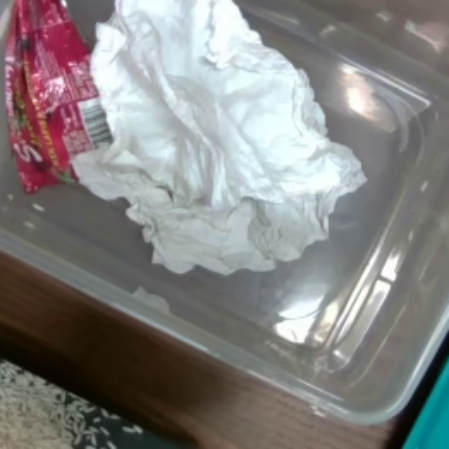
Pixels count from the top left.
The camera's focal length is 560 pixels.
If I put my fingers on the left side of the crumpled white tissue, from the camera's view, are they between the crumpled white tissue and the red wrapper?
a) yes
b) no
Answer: a
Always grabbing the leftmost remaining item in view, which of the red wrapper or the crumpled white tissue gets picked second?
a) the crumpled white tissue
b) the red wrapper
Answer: a
